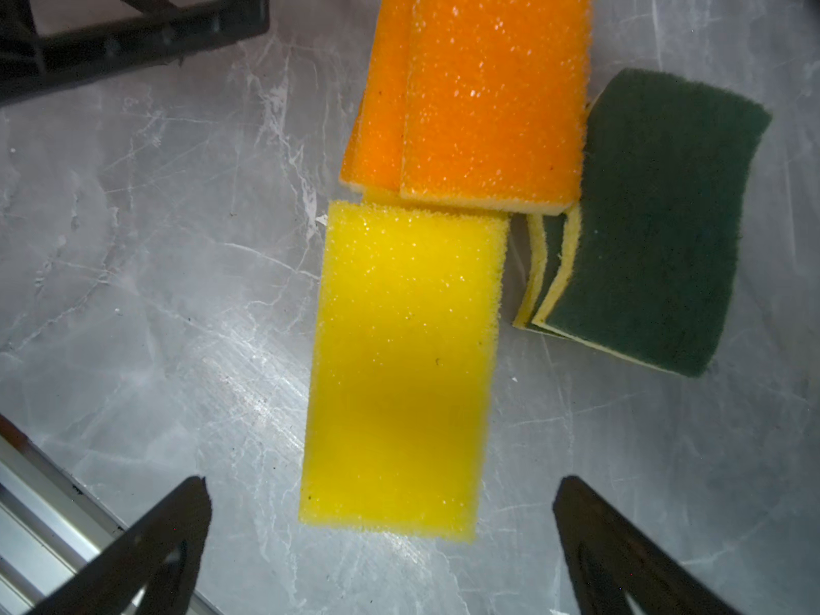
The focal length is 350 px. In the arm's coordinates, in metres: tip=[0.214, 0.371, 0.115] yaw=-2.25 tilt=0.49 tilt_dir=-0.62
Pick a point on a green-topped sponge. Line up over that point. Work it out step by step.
Green-topped sponge: at (636, 295)
Where the gripper would land: (386, 444)
Error right in the picture ≈ 0.104 m
Error up in the picture ≈ 0.052 m
Picture right, in the arm's axes = (cos(yaw), sin(yaw)) = (cos(-2.25), sin(-2.25)) = (-0.628, -0.778)
Picture up, in the arm's axes = (-sin(yaw), cos(yaw)) = (0.778, -0.628)
Move = error right * picture right + error up * picture up = 0.104 * (-0.628, -0.778) + 0.052 * (0.778, -0.628) = (-0.025, -0.114) m
Target = tip + move = (0.214, 0.371) + (-0.025, -0.114) = (0.189, 0.257) m
Distance to move = sqrt((-0.025)^2 + (-0.114)^2) = 0.117 m
Lined up to begin with (within 0.02 m)? 0.117 >= 0.02, so no
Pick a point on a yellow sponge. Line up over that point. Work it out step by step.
Yellow sponge: at (410, 280)
Where the gripper would land: (386, 444)
Error right in the picture ≈ 0.009 m
Error up in the picture ≈ 0.057 m
Picture right, in the arm's axes = (cos(yaw), sin(yaw)) = (cos(-2.25), sin(-2.25)) = (-0.628, -0.778)
Picture up, in the arm's axes = (-sin(yaw), cos(yaw)) = (0.778, -0.628)
Move = error right * picture right + error up * picture up = 0.009 * (-0.628, -0.778) + 0.057 * (0.778, -0.628) = (0.039, -0.043) m
Target = tip + move = (0.214, 0.371) + (0.039, -0.043) = (0.253, 0.328) m
Distance to move = sqrt(0.039^2 + (-0.043)^2) = 0.058 m
Lined up to begin with (within 0.02 m)? 0.058 >= 0.02, so no
